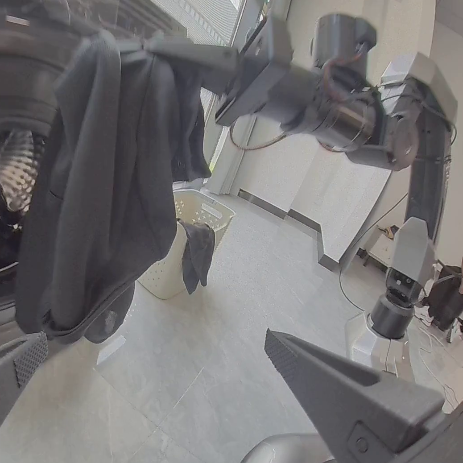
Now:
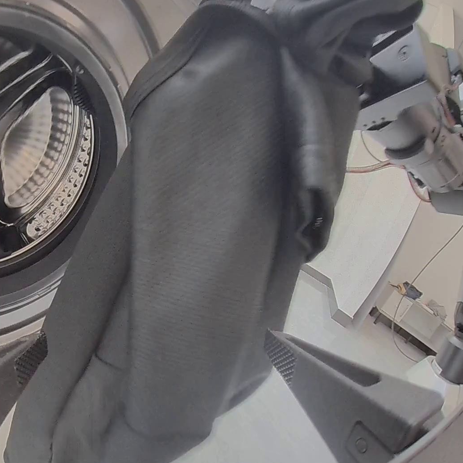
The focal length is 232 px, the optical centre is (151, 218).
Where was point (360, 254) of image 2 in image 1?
[345, 201]
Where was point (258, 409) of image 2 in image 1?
[240, 348]
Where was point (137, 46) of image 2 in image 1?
hidden
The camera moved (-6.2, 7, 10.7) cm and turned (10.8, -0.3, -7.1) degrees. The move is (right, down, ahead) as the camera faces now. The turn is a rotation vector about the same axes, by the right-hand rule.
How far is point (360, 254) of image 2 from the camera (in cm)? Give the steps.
Match in image 1: (345, 201)
Lens distortion: too large to triangulate
Depth ≈ 151.6 cm
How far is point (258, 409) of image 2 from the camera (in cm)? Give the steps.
Match in image 1: (240, 348)
Lens distortion: too large to triangulate
Depth ≈ 53.7 cm
